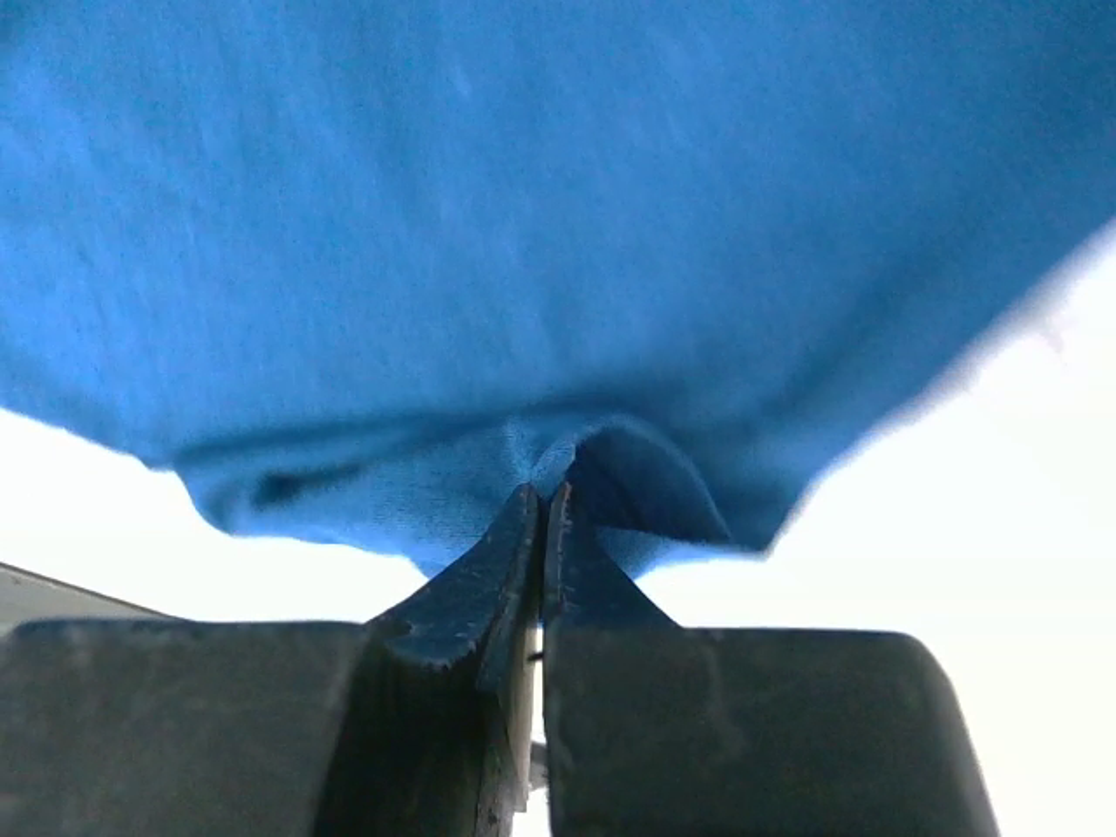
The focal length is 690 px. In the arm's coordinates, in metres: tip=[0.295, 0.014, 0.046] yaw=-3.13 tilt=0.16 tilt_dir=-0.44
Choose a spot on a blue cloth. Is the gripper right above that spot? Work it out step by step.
Blue cloth: at (354, 262)
Spot straight below the gripper: (561, 433)
Error right in the picture: about -0.047 m
Error up in the picture: about 0.037 m
Picture right, in the arm's axes = (cos(yaw), sin(yaw)) = (cos(-3.13), sin(-3.13)) = (-1.000, -0.012)
Picture up, in the arm's axes = (-sin(yaw), cos(yaw)) = (0.012, -1.000)
Move = error right * picture right + error up * picture up = -0.047 * (-1.000, -0.012) + 0.037 * (0.012, -1.000) = (0.047, -0.036) m
New position = tip + move = (0.295, 0.014) + (0.047, -0.036) = (0.342, -0.022) m
Distance to move = sqrt(0.047^2 + (-0.036)^2) = 0.059 m
Lined up (within 0.02 m)? 0.059 >= 0.02, so no
